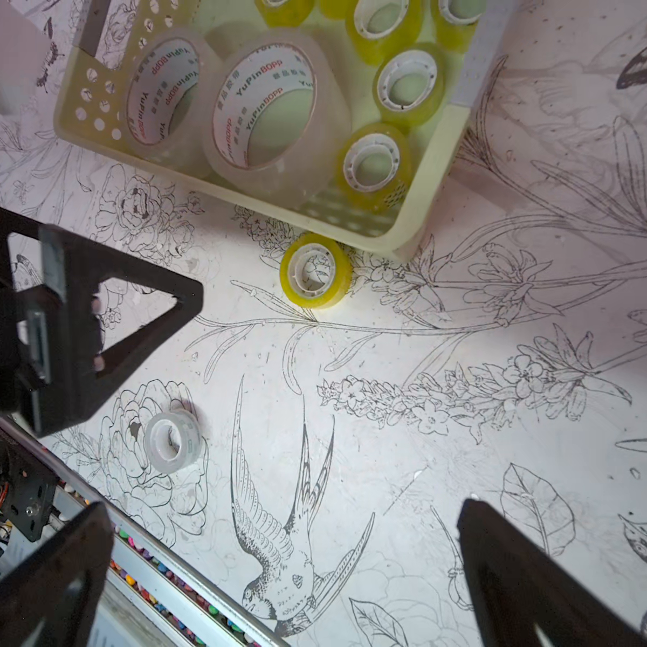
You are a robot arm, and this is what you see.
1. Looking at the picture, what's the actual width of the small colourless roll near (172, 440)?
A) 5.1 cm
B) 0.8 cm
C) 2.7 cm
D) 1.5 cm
A
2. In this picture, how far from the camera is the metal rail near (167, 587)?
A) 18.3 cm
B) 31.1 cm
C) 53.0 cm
B
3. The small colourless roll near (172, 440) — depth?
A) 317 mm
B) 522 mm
A
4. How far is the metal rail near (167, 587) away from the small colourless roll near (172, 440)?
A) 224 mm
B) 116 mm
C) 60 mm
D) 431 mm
B
